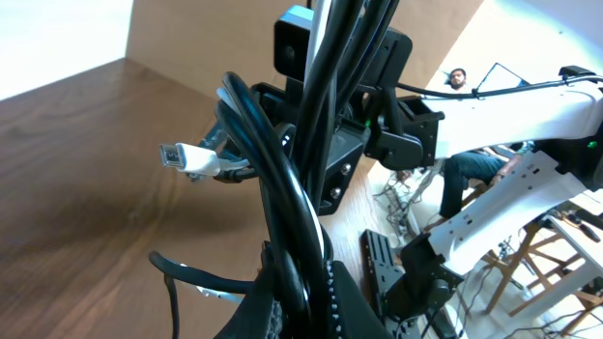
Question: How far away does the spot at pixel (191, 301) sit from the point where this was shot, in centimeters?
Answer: 42.0 cm.

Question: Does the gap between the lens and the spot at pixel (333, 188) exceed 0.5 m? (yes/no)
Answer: No.

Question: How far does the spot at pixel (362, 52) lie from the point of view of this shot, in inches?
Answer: 3.4 in.

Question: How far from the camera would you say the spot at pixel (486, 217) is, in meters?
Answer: 0.426 m.

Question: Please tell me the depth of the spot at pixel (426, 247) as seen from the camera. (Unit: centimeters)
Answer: 47.7 cm.

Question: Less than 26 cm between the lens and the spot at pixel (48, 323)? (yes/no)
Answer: No.

